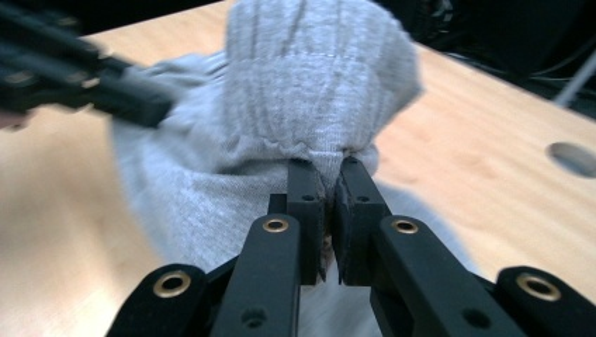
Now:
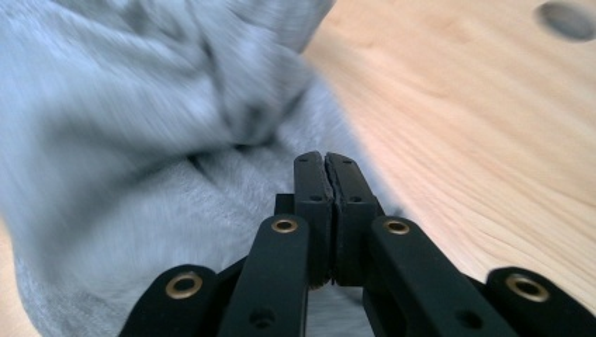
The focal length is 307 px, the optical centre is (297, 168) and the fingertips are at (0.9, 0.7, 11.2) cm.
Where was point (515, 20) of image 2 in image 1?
[531, 158]
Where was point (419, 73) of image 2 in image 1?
[458, 207]
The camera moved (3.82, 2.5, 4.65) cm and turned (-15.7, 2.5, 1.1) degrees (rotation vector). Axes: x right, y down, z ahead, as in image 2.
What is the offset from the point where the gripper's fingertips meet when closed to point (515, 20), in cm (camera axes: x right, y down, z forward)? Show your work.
In image 1: (531, 158)
Lens distortion: small
Corrected for the turn = (531, 158) rotated by (15.7, -2.5, -1.1) degrees = (520, 68)
Shift in y = 68 - 20 = 48 px
Pixels from centre = 68 - 168 = -100 px
Depth = (focal length × move down - pixels from centre × move ahead) / shift = (307 × 2.5 - (-100) × 4.65) / 48 = (767.5 - (-465)) / 48 = 1232.5 / 48 = 25.7 cm
Right of the camera ≈ 18.5 cm
Down from the camera ≈ -12.5 cm
From the fingertips = (right, down, depth) - fingertips = (18.5, -12.5, 25.7) - (0.9, 0.7, 11.2) = (17.6, -13.2, 14.5) cm
Would closing now pinch that exact spot? no
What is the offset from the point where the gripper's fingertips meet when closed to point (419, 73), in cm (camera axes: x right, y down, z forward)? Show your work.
In image 1: (458, 207)
Lens distortion: small
Corrected for the turn = (458, 207) rotated by (15.7, -2.5, -1.1) degrees = (442, 119)
Shift in y = 119 - 73 = 46 px
Pixels from centre = 119 - 168 = -49 px
Depth = (focal length × move down - pixels from centre × move ahead) / shift = (307 × 2.5 - (-49) × 4.65) / 46 = (767.5 - (-227.85)) / 46 = 995.35 / 46 = 21.6 cm
Right of the camera = (x - centre x) × depth / focal length = (419 - 297) × 21.6 / 307 = 8.6 cm
Down from the camera = (y - centre y) × depth / focal length = (73 - 168) × 21.6 / 307 = -6.7 cm
From the fingertips = (right, down, depth) - fingertips = (8.6, -6.7, 21.6) - (0.9, 0.7, 11.2) = (7.7, -7.4, 10.4) cm
Would closing now pinch that exact spot? no
